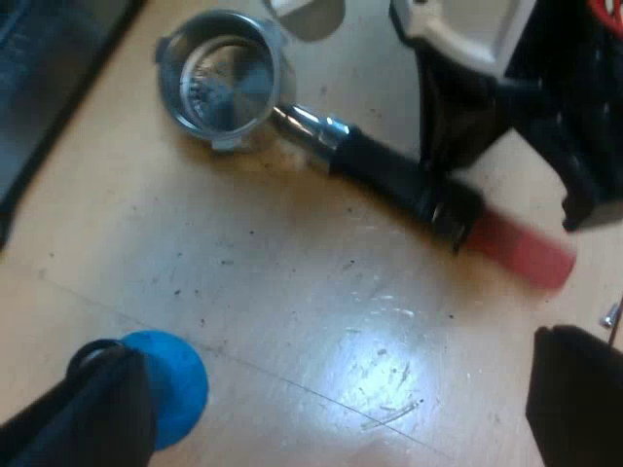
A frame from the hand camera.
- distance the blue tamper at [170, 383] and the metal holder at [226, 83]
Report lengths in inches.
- 6.0 inches.
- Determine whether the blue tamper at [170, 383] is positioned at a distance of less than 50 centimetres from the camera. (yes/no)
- Yes.
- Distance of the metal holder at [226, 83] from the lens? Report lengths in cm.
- 30.1 centimetres.
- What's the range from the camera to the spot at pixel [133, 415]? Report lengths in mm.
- 110 millimetres.
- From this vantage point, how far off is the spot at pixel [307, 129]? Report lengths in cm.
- 29.4 centimetres.
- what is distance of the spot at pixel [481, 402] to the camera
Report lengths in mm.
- 265 millimetres.
